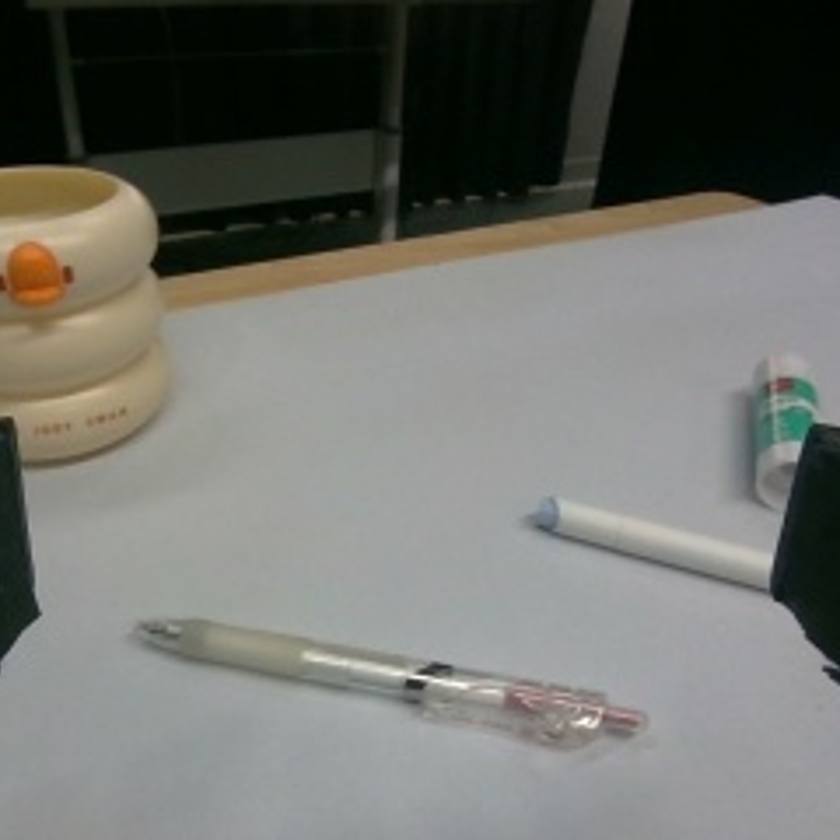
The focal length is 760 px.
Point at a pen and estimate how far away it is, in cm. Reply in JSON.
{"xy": [558, 715], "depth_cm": 21.7}
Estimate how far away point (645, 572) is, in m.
0.267
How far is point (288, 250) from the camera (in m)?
2.156
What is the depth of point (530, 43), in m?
2.367
